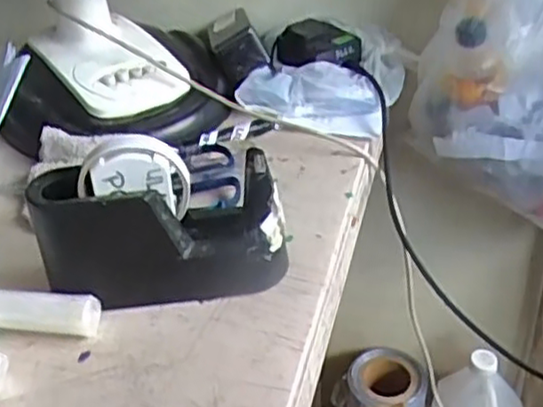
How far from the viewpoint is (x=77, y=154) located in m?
0.700

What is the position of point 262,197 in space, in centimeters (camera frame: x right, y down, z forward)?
(-0.7, -0.4, 51.5)

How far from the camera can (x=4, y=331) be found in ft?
1.776

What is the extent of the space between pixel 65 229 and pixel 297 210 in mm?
210

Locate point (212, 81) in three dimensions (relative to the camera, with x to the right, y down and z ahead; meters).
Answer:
(-0.064, -0.133, 0.761)

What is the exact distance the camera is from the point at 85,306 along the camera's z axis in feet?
1.713

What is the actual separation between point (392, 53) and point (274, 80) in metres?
0.158

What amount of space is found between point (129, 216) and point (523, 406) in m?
0.872

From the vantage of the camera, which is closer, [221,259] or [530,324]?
[221,259]

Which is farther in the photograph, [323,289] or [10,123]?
[10,123]

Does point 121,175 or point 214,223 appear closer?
point 121,175

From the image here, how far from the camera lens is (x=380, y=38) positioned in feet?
2.719

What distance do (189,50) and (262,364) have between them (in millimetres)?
456

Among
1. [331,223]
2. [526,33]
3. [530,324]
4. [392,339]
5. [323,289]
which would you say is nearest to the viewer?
[323,289]

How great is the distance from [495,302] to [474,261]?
0.342 feet

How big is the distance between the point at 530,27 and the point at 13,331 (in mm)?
594

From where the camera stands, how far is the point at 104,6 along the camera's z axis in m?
0.795

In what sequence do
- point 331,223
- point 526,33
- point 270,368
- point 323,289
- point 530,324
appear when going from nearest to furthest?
1. point 270,368
2. point 323,289
3. point 331,223
4. point 526,33
5. point 530,324

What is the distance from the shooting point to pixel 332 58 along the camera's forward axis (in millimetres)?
795

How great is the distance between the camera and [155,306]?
55.3 cm

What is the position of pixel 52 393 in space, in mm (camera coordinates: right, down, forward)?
(-155, 134, 494)

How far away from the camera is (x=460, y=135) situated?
2.548 ft

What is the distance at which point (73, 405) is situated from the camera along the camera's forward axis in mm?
484
